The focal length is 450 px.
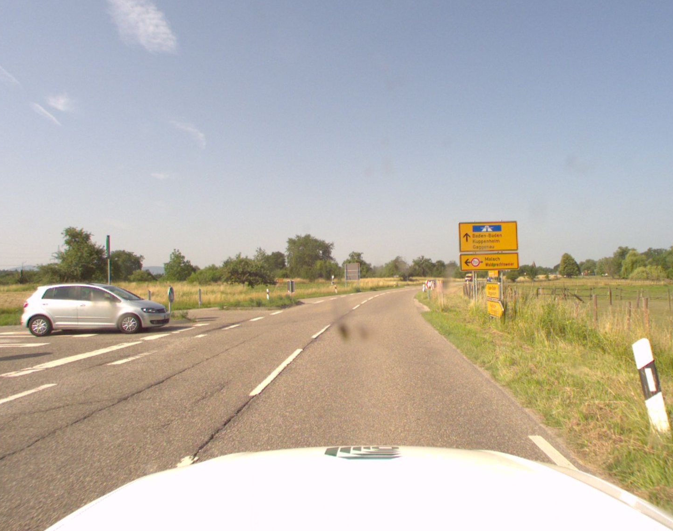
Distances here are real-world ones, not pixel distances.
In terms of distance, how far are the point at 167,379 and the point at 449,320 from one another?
10976 millimetres

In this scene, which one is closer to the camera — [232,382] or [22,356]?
[232,382]

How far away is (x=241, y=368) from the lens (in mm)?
8123

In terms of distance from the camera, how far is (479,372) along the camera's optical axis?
7276mm

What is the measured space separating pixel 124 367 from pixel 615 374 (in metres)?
9.13

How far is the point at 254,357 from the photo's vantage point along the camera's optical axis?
935 centimetres

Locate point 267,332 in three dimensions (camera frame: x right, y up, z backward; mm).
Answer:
(-2091, -2033, -14022)

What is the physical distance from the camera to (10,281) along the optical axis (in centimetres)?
7011

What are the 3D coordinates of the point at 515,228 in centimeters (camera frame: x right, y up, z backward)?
(822, 167, -2030)

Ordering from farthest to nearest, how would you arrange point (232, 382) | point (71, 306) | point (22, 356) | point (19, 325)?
1. point (19, 325)
2. point (71, 306)
3. point (22, 356)
4. point (232, 382)

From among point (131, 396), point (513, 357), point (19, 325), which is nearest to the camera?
point (131, 396)

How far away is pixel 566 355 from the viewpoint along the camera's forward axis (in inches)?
372

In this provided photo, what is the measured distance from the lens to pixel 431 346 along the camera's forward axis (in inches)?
405

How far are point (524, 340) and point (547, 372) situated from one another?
431cm

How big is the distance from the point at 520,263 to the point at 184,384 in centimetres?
1445

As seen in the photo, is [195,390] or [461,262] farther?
[461,262]

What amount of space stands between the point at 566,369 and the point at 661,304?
4094 cm

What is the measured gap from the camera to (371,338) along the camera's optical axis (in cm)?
1205

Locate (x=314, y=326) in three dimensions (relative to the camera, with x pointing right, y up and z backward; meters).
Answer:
(-0.71, -2.07, -15.53)

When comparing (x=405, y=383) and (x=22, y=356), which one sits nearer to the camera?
(x=405, y=383)

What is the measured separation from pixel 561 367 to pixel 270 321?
12.1 metres

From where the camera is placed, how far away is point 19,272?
72.8 meters

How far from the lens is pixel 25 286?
5903 cm
